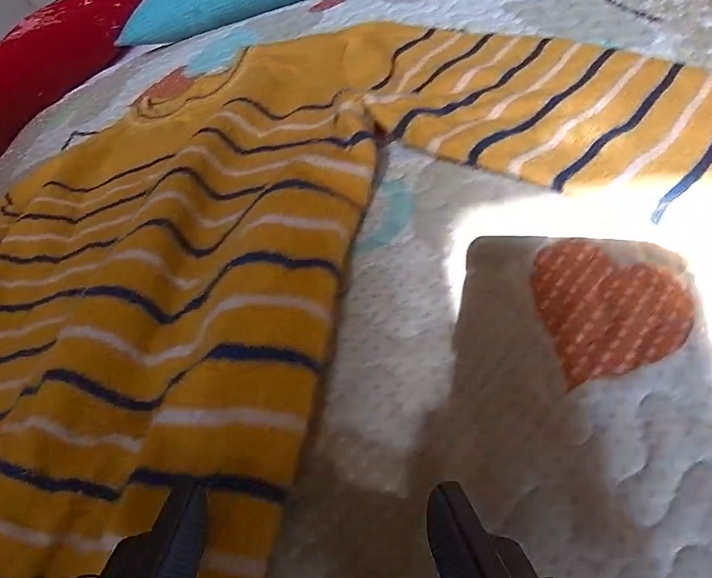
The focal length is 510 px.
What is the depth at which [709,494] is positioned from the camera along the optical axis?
11.6 cm

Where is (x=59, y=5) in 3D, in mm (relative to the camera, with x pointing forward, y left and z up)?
(813, 595, 625)

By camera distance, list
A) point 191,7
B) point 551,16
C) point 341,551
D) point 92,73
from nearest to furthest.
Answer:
1. point 341,551
2. point 551,16
3. point 191,7
4. point 92,73

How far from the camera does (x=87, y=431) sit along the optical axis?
17.0cm

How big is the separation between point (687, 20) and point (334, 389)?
15.44 inches

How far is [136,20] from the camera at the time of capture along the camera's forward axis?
57.4 centimetres

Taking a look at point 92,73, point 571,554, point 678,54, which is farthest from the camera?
point 92,73

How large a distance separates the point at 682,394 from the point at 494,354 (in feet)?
0.223

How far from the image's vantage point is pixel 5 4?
5.389 feet

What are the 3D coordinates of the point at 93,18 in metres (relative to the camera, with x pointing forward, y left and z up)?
(0.775, 0.478, 0.536)

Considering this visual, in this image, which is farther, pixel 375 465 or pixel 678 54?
pixel 678 54

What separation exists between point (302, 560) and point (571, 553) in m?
0.082

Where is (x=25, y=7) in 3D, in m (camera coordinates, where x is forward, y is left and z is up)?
(1.773, 1.509, 1.426)

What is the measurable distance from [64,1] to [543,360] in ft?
3.776

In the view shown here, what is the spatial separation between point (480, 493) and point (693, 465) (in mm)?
70

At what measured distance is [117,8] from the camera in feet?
2.719

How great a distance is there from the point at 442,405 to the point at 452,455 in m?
0.018

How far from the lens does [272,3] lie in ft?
1.783

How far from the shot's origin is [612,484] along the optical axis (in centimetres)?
13.0

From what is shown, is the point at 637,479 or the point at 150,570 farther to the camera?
the point at 637,479

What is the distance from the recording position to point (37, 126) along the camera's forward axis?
0.658m

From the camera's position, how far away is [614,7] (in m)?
0.337

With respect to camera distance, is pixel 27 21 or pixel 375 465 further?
pixel 27 21
